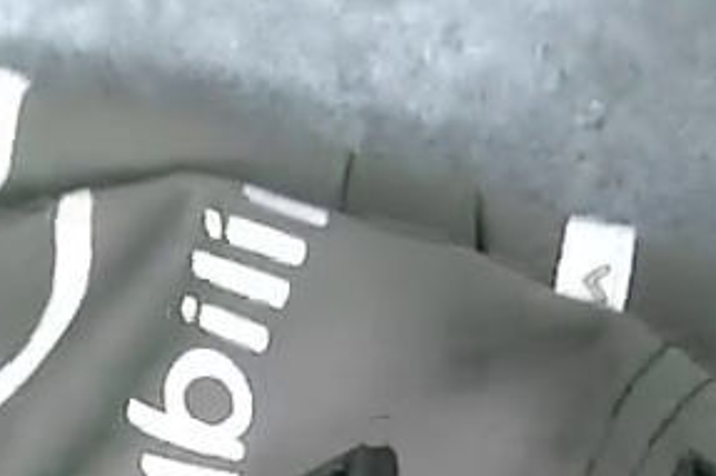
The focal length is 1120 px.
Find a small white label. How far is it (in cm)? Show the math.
Pixel: (592, 262)
Opposite edges: (561, 257), (632, 268)
Size in the image = √((632 - 561)² + (268 - 257)²) = 72 px
Real size ≈ 1.1 cm
Distance = focal length × real size / size in the image = 1120 × 1.1 / 72 = 17.1 cm
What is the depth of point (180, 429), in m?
0.16
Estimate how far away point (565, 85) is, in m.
0.17
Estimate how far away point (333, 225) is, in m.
0.15
